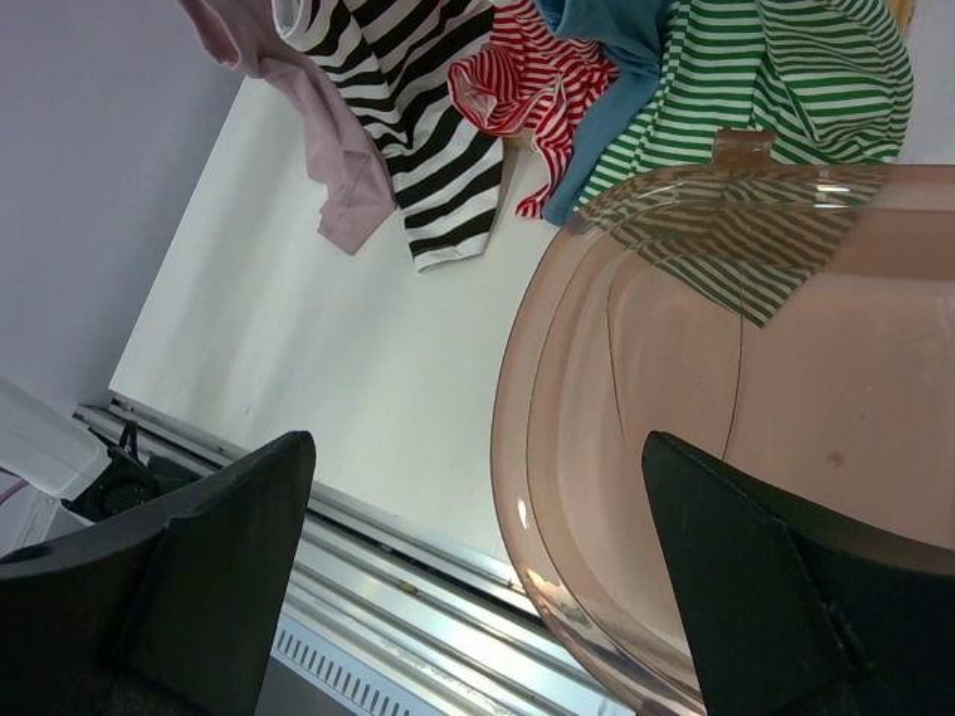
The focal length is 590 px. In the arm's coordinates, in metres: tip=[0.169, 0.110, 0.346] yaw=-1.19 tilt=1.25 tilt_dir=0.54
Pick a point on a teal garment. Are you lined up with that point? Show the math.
Teal garment: at (624, 26)
Where the gripper would land if lowered straight down: (681, 526)
Offset right in the picture ≈ 0.024 m (measured in the arm's xy plane; from this camera angle, the point appears left of the landing spot)
Offset up in the picture ≈ 0.318 m
Picture right, in the arm's axes = (cos(yaw), sin(yaw)) = (cos(-1.19), sin(-1.19)) = (0.372, -0.928)
Picture up, in the arm's axes = (-sin(yaw), cos(yaw)) = (0.928, 0.372)
Move = offset right × picture right + offset up × picture up = 0.024 × (0.372, -0.928) + 0.318 × (0.928, 0.372) = (0.304, 0.096) m
Goal = tip + move = (0.169, 0.110) + (0.304, 0.096) = (0.473, 0.206) m
Length of the move = √(0.304² + 0.096²) = 0.319 m
Lined up (within 0.02 m)? 0.319 ≥ 0.02, so no
